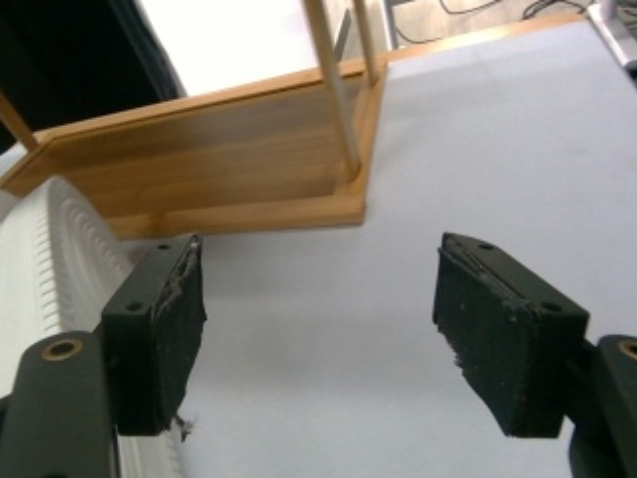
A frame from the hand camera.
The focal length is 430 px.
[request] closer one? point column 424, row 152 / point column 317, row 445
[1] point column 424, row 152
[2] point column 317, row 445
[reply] 2
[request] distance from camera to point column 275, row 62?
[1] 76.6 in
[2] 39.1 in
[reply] 1
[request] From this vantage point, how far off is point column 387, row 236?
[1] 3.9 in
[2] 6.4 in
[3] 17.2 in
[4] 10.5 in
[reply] 4
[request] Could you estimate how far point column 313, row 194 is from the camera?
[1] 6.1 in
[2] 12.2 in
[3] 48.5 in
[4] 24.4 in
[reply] 2
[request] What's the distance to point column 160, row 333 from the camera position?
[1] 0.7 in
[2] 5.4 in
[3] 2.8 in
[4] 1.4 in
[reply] 3
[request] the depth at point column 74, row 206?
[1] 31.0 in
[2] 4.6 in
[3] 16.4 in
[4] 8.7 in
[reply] 4
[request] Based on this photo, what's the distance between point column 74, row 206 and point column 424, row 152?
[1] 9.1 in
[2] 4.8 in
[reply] 1
